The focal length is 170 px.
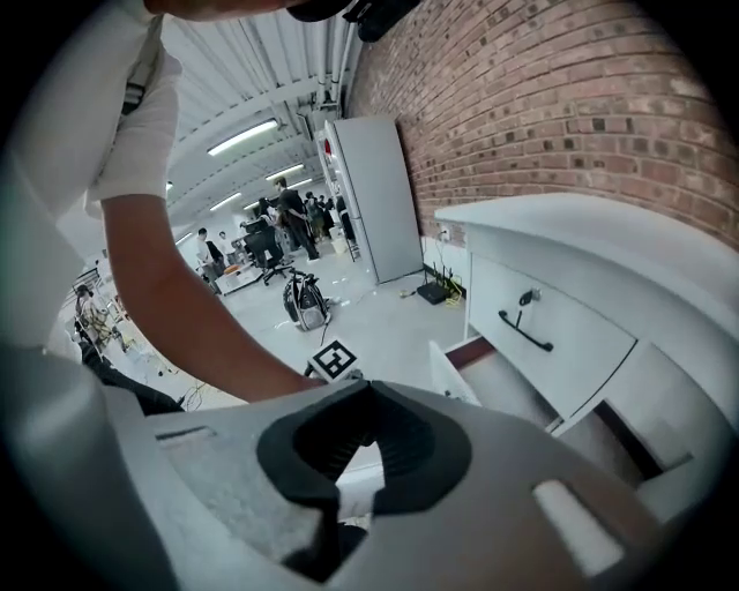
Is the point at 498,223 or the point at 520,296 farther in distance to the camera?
the point at 520,296

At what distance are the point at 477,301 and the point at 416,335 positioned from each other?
2.481ft

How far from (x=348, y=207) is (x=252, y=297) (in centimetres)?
233.5

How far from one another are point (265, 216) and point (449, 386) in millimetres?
4282

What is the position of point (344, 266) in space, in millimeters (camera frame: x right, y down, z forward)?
(-358, -410, 2635)

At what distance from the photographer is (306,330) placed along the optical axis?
1.389m

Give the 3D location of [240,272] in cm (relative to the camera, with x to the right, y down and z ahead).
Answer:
(-288.2, -44.8, 342.5)

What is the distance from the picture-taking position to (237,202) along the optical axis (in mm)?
4701

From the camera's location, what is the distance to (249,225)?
2.405 meters

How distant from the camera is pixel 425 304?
1299mm

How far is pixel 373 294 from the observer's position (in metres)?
1.642

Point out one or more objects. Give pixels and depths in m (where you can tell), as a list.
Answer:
- brick wall (553, 91)
- open drawer (497, 387): 0.365 m

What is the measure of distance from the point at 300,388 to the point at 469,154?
120.4 centimetres

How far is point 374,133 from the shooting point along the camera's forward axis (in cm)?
114.1

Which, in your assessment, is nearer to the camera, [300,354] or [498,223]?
[498,223]

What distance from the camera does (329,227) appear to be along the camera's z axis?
4808 mm

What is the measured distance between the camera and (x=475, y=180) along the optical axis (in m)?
0.773

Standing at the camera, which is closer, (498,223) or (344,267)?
(498,223)
